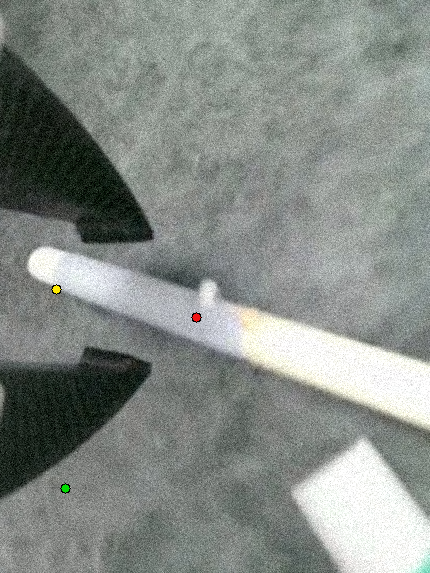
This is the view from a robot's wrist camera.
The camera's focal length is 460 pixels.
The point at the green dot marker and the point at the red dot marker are 7.4 centimetres apart.
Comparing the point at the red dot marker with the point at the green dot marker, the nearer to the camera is the point at the red dot marker.
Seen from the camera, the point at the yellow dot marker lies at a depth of 14.9 centimetres.
